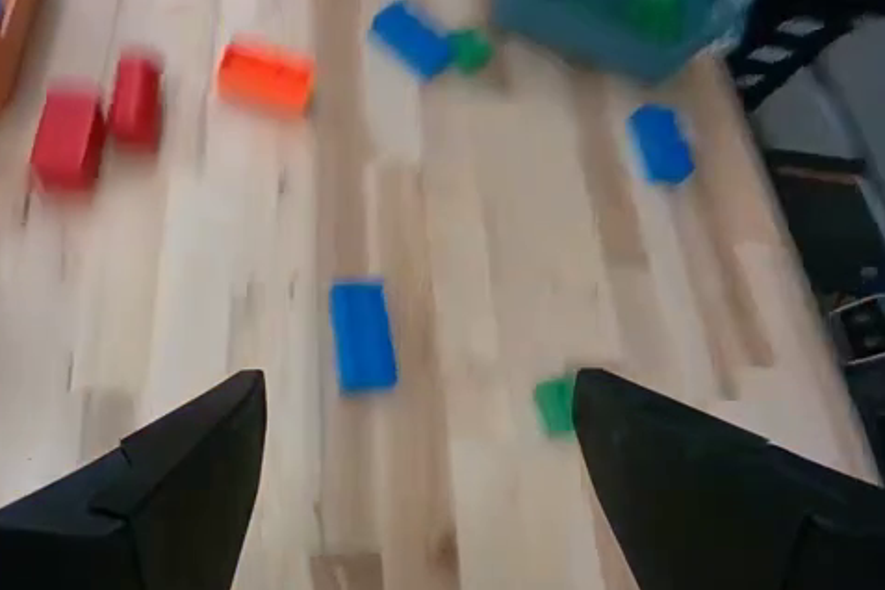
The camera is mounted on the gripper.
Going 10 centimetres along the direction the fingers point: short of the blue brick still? yes
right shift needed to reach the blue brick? no
